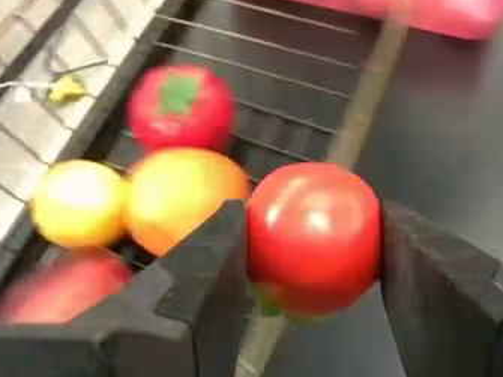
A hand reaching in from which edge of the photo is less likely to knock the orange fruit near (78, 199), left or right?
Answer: Right
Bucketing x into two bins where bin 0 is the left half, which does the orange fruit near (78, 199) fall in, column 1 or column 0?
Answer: Column 0
